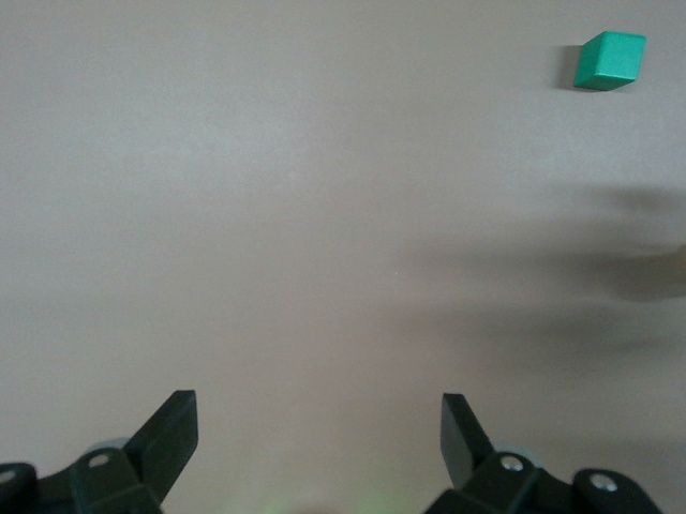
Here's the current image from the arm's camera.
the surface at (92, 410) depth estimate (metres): 0.620
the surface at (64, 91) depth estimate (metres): 0.543
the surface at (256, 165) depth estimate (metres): 0.553
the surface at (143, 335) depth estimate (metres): 0.598
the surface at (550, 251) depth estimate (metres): 0.563
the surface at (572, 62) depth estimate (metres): 0.521
